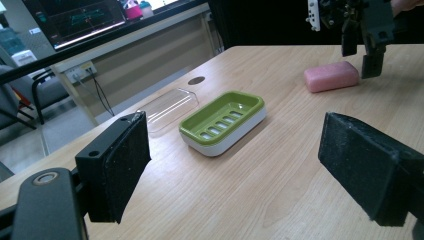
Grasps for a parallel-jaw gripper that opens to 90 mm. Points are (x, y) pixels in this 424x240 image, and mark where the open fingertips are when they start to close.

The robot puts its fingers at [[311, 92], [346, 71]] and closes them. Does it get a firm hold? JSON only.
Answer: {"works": false, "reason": "blocked"}

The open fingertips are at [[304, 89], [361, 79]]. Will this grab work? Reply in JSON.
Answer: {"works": true}

